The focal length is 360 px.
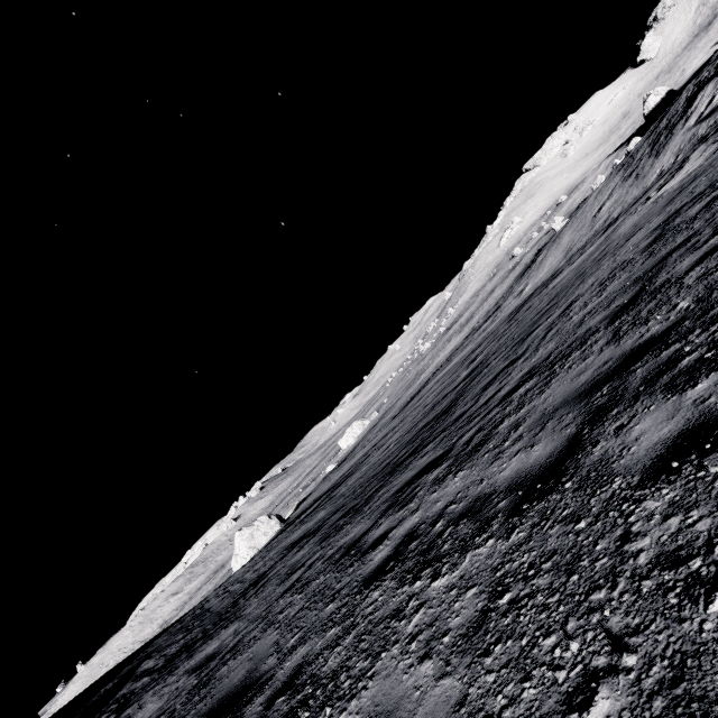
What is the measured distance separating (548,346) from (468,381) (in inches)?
224

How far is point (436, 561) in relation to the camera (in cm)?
318

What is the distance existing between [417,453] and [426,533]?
5037mm

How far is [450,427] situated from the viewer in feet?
27.6

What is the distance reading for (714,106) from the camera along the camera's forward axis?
1853 centimetres

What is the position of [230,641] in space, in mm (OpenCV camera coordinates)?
(-2561, 5624, 7156)

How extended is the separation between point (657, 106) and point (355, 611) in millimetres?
84592

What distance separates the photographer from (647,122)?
6169 centimetres

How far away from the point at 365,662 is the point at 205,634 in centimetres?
1048

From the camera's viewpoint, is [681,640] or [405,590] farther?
[405,590]

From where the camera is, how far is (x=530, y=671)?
1583mm

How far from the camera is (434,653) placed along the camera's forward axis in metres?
2.17

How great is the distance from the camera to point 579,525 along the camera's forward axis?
214 centimetres

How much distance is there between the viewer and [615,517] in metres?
1.97

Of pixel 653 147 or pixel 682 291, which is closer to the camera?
pixel 682 291

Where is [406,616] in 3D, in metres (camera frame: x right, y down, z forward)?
(0.37, 2.00, 2.79)

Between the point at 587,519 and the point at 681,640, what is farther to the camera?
the point at 587,519

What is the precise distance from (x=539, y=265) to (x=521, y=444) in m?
35.0

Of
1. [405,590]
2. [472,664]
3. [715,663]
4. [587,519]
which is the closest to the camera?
[715,663]

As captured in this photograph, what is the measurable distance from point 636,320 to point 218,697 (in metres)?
7.26

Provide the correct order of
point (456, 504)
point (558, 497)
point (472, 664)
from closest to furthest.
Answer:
point (472, 664) → point (558, 497) → point (456, 504)

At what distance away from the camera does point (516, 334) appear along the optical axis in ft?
43.7

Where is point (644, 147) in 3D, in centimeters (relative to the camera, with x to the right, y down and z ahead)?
(2037, -1509, 2561)
